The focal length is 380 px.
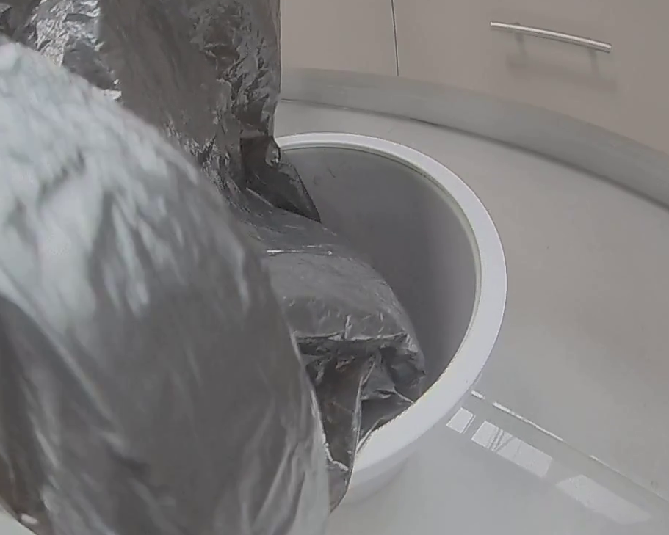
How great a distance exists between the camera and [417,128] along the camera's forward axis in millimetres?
721

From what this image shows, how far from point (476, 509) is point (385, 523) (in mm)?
87

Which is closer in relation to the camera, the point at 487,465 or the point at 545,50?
the point at 487,465

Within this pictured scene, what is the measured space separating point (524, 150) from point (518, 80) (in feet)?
0.52

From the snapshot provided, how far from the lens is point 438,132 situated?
2.304ft

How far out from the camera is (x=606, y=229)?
1.664 feet

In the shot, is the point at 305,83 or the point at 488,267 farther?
the point at 305,83

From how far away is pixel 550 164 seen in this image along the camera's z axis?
2.014 feet

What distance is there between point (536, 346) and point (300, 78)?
0.69 meters

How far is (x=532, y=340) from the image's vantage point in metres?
0.41

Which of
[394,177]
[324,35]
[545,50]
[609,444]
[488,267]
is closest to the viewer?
[488,267]

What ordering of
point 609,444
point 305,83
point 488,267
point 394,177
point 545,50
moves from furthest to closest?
point 305,83, point 545,50, point 609,444, point 394,177, point 488,267

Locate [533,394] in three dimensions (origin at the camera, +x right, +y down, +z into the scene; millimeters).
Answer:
(214, 123, 368)

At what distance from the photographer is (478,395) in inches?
14.78

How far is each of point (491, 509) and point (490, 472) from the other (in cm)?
3.6

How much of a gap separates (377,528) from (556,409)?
222mm

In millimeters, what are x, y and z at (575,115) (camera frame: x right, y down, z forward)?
(338, -225, 498)

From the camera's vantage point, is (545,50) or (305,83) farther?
(305,83)

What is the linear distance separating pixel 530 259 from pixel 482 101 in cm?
27.4

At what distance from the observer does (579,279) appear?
45.6 cm

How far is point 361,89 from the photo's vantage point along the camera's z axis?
75.6cm

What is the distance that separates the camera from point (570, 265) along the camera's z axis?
1.547ft

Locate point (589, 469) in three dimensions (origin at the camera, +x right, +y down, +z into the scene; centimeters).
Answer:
(26.1, 18.1, 30.7)
